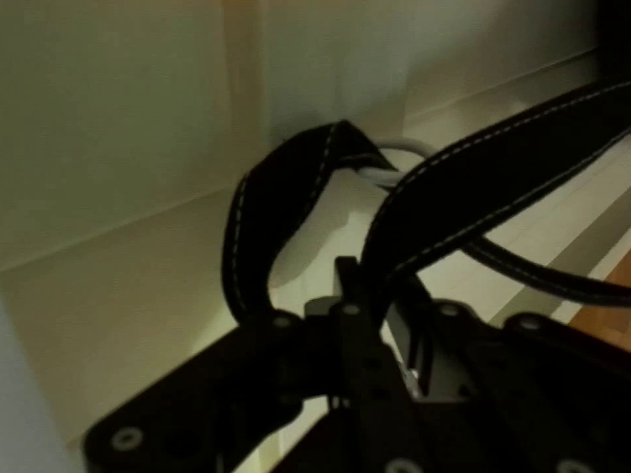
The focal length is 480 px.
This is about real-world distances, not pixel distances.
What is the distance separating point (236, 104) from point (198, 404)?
129 millimetres

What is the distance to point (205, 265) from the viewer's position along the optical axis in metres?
0.21

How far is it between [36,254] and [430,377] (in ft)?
0.42

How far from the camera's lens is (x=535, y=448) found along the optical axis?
0.248 ft

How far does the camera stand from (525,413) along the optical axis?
0.09 meters

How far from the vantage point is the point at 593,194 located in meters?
0.68

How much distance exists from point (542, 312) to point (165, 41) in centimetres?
53.6

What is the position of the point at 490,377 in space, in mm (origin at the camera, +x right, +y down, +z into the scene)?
(33, 27, 96)

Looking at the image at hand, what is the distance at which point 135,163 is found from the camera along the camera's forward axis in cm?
16.9

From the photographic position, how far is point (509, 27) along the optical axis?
0.33 meters

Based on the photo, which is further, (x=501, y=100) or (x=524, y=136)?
(x=501, y=100)

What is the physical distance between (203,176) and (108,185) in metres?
0.04

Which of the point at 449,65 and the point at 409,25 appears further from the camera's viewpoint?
the point at 449,65

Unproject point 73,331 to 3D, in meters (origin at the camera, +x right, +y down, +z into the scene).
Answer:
(-0.091, 0.036, 0.176)

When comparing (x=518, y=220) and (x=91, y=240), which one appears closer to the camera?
(x=91, y=240)

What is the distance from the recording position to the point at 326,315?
134 millimetres

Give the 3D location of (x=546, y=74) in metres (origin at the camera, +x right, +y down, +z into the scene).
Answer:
(0.181, -0.128, 0.396)

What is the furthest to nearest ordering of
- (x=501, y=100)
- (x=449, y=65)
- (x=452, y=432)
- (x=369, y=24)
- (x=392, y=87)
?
(x=501, y=100), (x=449, y=65), (x=392, y=87), (x=369, y=24), (x=452, y=432)

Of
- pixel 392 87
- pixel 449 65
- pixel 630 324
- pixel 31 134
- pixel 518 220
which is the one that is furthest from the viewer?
pixel 630 324

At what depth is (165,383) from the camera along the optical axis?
9.5 centimetres

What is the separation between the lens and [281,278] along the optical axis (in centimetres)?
21.8

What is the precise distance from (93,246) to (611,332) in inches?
60.17
